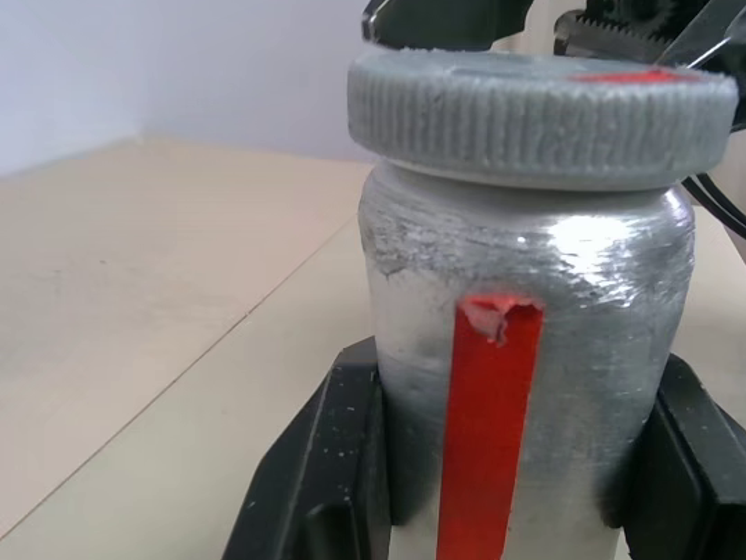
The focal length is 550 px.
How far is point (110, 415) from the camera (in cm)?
26.6
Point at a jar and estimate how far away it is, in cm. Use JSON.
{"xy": [528, 316], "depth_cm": 5.8}
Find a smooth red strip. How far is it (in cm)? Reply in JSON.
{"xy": [482, 495], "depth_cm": 6.8}
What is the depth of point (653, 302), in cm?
6.2
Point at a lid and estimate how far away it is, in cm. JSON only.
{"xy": [539, 114], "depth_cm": 5.3}
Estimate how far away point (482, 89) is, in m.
0.053
